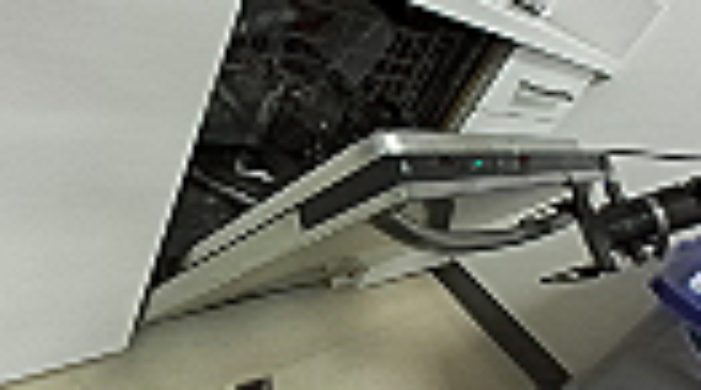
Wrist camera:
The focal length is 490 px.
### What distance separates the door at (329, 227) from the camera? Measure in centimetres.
about 55.2 centimeters

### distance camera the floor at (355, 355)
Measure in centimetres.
about 127.3 centimeters

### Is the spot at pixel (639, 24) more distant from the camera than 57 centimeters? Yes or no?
yes

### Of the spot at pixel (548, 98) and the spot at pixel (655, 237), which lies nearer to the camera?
the spot at pixel (655, 237)

